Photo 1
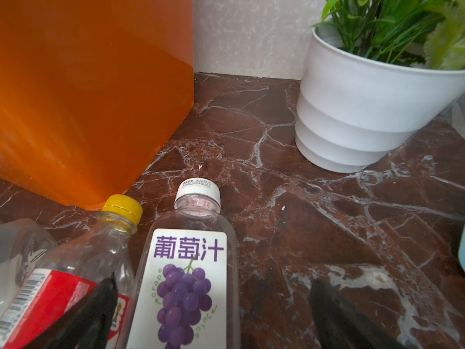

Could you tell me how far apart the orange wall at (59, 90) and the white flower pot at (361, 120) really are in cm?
Around 22.7 cm
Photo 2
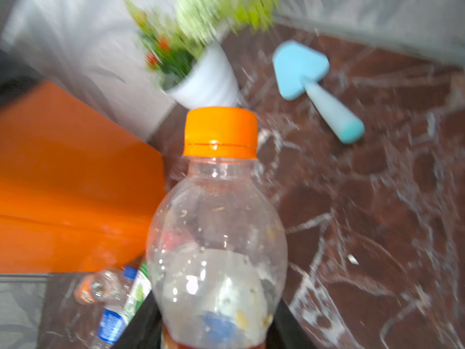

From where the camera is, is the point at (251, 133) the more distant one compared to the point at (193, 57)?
No
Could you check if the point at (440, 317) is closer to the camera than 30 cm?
Yes
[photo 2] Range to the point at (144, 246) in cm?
Around 39.5 cm
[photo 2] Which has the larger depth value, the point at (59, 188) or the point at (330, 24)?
The point at (330, 24)
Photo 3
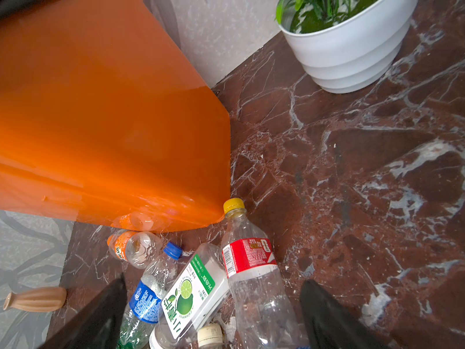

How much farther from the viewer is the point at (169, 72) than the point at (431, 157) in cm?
Around 3.7 cm
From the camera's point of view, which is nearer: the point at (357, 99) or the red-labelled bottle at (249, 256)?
The red-labelled bottle at (249, 256)
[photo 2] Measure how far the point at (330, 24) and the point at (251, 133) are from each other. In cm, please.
Around 44.0 cm
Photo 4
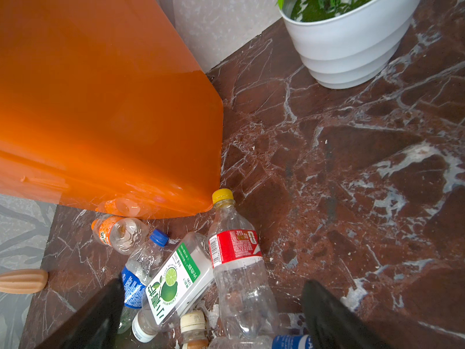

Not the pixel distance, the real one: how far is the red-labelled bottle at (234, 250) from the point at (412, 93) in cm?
Around 26.2 cm
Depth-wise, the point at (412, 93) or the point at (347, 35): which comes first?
The point at (347, 35)
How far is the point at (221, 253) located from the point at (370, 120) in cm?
Around 23.2 cm
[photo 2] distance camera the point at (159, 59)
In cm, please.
Around 32.2 cm
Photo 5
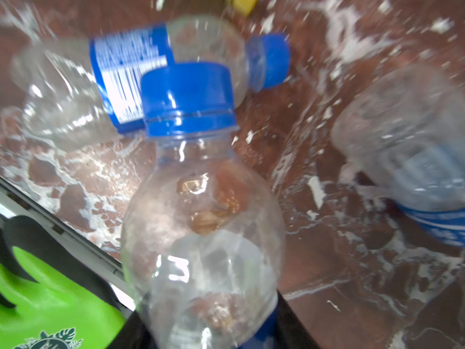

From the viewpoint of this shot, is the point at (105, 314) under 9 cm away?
No
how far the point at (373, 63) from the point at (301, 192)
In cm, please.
Around 11.3 cm
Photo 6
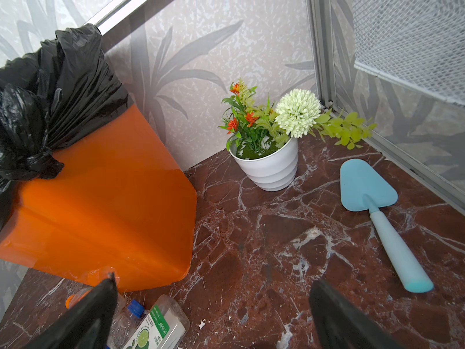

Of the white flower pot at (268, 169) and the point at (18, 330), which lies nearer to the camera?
The white flower pot at (268, 169)
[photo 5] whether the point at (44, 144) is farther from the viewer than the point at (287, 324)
Yes
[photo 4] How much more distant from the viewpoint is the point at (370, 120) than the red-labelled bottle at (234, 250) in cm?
Around 3.9 cm
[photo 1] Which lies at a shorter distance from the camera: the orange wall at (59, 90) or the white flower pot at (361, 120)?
The orange wall
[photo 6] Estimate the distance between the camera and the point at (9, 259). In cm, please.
Around 26.7 cm
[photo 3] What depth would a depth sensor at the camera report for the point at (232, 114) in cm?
Around 40.5 cm
